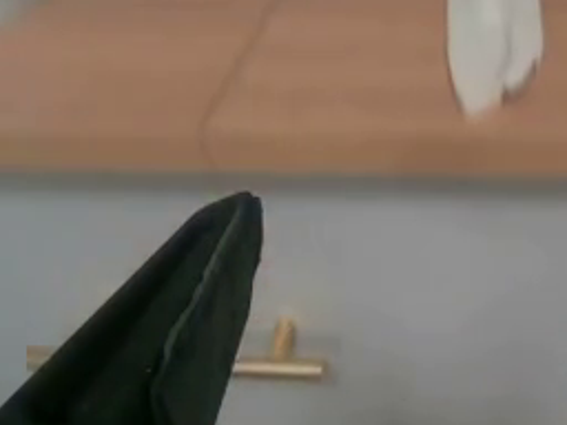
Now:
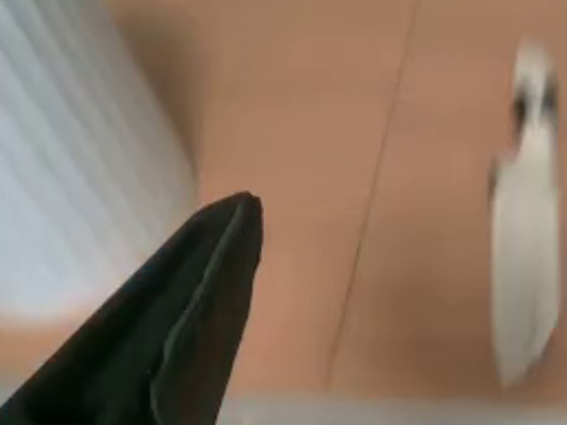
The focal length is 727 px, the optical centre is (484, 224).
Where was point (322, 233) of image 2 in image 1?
[221, 3]
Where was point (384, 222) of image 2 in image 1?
out of view
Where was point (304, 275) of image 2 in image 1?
[190, 36]
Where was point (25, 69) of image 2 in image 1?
out of view
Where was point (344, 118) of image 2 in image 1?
out of view
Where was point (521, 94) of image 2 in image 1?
out of view
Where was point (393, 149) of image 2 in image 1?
out of view
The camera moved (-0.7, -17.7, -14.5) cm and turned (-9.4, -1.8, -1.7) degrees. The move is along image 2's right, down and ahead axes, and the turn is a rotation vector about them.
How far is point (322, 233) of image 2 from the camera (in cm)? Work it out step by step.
Same point in image 1: (221, 3)
Lens distortion: small
Corrected for the turn = (221, 3) rotated by (9.4, 1.8, 1.7) degrees = (239, -140)
Parallax in y = -140 - 233 = -373 px
Pixels from centre = -140 - 224 = -364 px
Depth = (focal length * move down - pixels from centre * move ahead) / parallax = (727 * (-17.7) - (-364) * (-14.5)) / (-373) = (-12867.9 - 5278) / (-373) = -18145.9 / (-373) = 48.6 cm
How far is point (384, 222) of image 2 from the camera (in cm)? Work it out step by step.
Same point in image 1: out of view, so can't triangulate
Depth by eye ≈ 48.8 cm
